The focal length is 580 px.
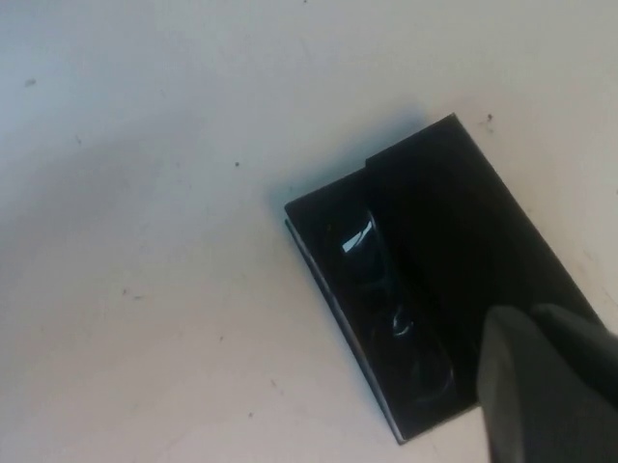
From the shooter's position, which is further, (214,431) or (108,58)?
(108,58)

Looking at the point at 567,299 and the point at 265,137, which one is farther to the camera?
the point at 265,137

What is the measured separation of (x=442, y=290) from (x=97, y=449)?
0.786 ft

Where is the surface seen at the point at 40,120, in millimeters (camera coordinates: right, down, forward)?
(-217, -101, 479)

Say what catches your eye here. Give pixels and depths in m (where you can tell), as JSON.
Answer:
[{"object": "case", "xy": [435, 290], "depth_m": 0.356}, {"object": "glasses", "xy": [386, 300]}]

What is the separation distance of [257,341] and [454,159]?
17.8 cm

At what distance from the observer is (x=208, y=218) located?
0.430m

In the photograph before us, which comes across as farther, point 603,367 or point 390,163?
point 390,163

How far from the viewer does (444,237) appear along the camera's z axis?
1.197ft

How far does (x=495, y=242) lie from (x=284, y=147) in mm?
173

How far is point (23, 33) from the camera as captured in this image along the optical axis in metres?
0.517

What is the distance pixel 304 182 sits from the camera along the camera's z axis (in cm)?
43.2

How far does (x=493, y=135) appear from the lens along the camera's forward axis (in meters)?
0.424

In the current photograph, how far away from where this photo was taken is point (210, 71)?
0.478 m

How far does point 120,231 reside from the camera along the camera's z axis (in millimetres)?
432

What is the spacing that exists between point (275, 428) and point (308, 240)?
122 mm

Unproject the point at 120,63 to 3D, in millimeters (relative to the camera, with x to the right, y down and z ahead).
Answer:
(-156, -151, 492)

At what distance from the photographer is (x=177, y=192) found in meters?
0.439
